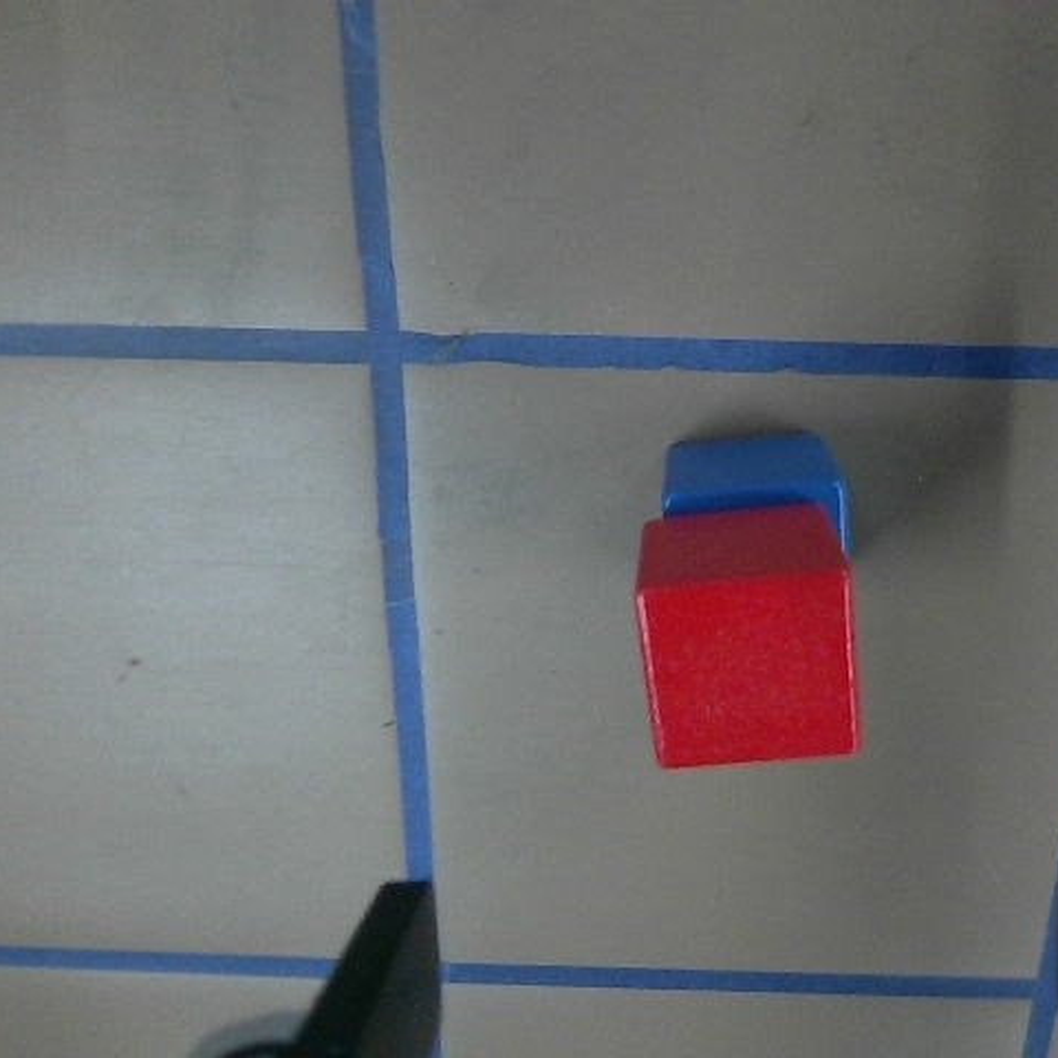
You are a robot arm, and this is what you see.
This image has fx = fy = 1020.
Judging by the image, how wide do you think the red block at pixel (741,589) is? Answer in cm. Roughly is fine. 5 cm.
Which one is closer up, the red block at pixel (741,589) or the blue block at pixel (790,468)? The red block.
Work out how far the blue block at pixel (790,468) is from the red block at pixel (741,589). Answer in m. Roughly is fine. 0.06 m.
